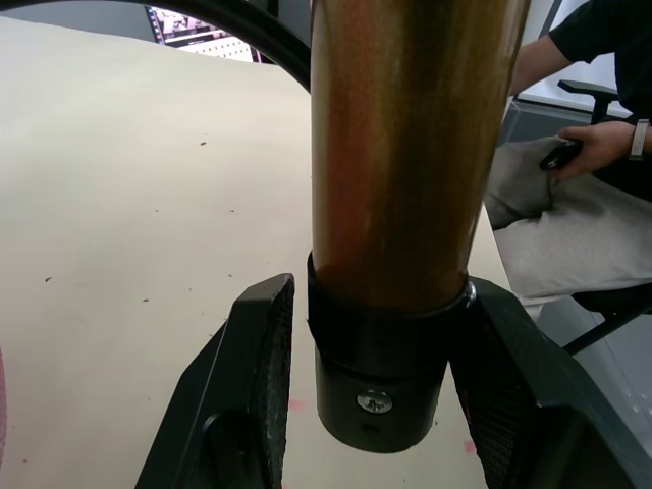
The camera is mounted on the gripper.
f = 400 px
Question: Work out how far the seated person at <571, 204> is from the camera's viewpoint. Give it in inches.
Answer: 31.6

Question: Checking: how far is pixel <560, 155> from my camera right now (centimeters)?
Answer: 78.9

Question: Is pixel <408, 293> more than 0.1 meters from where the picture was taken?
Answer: No

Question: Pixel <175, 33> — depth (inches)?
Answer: 35.0

